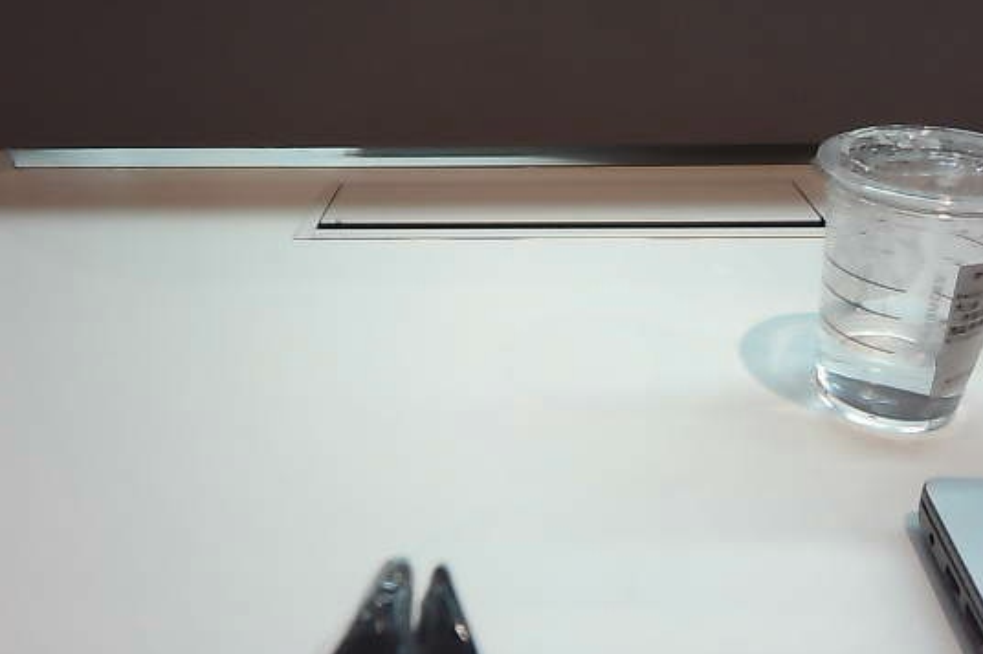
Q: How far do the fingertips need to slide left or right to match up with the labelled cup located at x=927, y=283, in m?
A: Measured left/right from the fingertips, the labelled cup located at x=927, y=283 sits 0.191 meters right.
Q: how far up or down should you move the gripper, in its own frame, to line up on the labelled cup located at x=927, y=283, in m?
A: For the arm to point straight at the labelled cup located at x=927, y=283, its up/down shift in the gripper's frame is 0.102 meters down.
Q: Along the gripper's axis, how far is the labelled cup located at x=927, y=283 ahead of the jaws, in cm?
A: The fingertips would come level with the labelled cup located at x=927, y=283 after a forward move of 25.0 centimeters.
